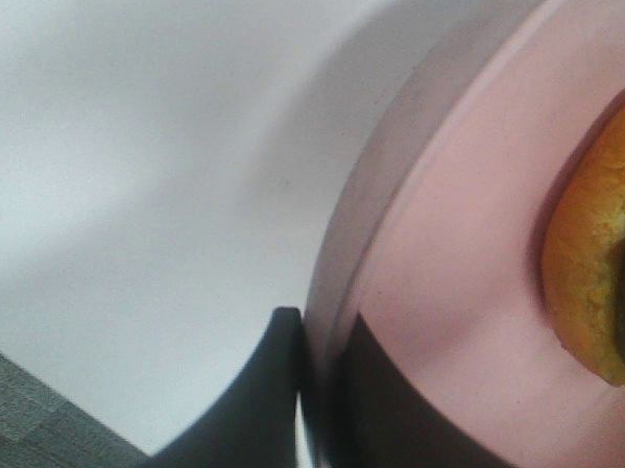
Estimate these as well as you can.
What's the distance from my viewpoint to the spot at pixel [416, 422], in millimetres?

74 mm

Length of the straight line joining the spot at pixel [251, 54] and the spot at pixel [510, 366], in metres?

0.131 m

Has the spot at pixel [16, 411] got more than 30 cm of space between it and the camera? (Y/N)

N

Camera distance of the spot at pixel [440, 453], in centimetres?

6.6 cm

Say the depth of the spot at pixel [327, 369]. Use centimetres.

9.6 cm

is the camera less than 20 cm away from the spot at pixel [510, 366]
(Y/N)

Y

